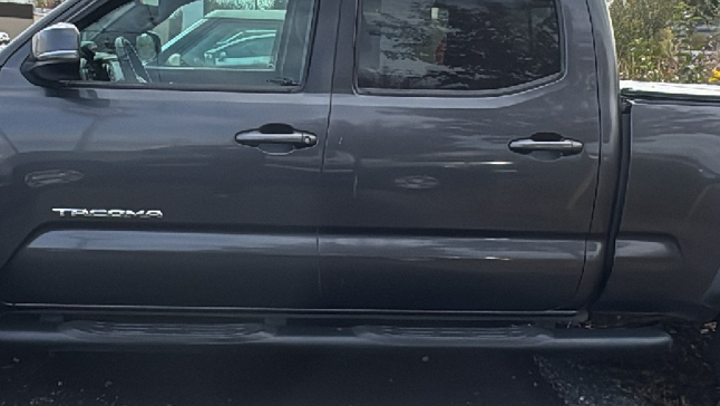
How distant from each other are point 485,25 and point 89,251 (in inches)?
69.3

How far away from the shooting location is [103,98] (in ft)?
10.00

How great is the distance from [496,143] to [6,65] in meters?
1.86

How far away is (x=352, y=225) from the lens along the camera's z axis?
124 inches

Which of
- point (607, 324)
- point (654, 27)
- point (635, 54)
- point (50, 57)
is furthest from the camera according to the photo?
point (654, 27)

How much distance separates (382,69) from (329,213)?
1.97 ft

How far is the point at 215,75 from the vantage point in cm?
319

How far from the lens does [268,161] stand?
306cm

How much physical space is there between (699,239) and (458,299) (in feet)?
3.13

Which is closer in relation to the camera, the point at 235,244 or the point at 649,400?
the point at 235,244

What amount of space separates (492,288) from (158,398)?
1.51 meters

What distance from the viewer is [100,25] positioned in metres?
3.20

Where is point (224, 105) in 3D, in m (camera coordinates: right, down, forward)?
(-0.50, -0.36, 3.07)

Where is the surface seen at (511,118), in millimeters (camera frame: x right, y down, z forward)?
(570, -321, 3182)

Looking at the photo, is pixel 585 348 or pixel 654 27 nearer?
pixel 585 348

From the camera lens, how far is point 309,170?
3.09 meters

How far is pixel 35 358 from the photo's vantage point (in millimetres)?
3979

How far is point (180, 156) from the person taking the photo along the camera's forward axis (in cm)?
302

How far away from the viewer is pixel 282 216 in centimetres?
311

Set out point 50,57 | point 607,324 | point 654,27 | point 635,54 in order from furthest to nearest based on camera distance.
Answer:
point 654,27 → point 635,54 → point 607,324 → point 50,57

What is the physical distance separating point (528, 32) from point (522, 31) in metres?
0.03

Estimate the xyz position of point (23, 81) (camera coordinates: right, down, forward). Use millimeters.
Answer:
(-1243, -449, 3042)
